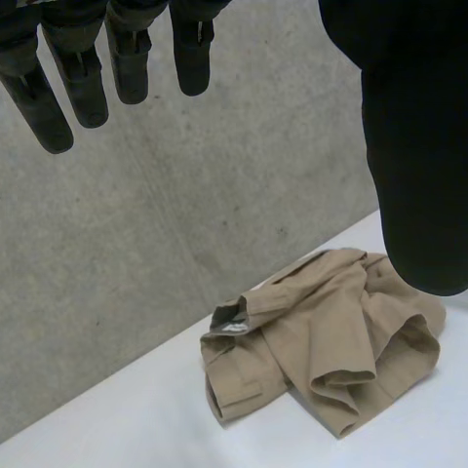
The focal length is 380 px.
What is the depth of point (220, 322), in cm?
51.6
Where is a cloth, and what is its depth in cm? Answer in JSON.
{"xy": [335, 329], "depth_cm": 42.5}
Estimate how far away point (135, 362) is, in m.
0.722
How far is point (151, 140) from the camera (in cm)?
71.0
